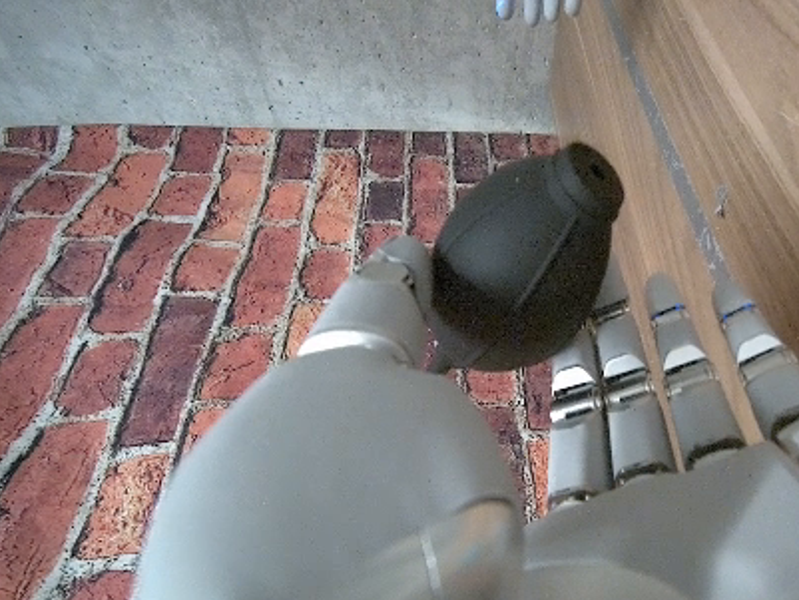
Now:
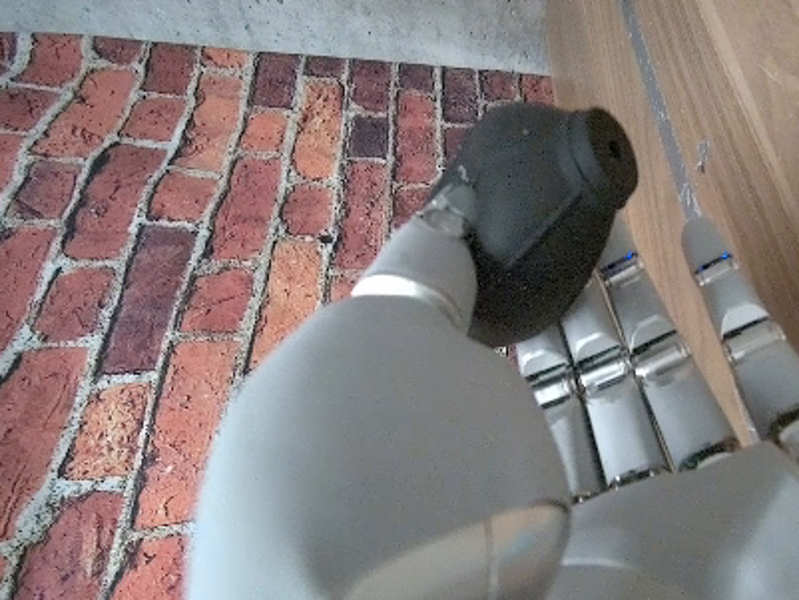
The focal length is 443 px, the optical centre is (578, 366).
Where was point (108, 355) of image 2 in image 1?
[128, 427]
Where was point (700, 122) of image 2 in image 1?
[716, 168]
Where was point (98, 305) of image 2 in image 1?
[120, 377]
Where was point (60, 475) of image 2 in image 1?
[73, 555]
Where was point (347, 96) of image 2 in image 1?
[364, 164]
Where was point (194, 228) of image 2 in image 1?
[216, 296]
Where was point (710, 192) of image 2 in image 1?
[732, 235]
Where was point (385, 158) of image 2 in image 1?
[400, 220]
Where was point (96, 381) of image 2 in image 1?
[115, 454]
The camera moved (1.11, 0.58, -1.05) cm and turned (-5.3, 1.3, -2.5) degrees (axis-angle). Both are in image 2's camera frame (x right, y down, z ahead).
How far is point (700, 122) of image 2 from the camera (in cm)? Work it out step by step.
Match in image 1: (716, 168)
Lens distortion: small, but non-square pixels can throw off triangulation
Depth ≈ 32.1 cm
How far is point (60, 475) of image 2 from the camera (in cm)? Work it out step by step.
Match in image 1: (73, 555)
Lens distortion: small, but non-square pixels can throw off triangulation
Depth ≈ 39.3 cm
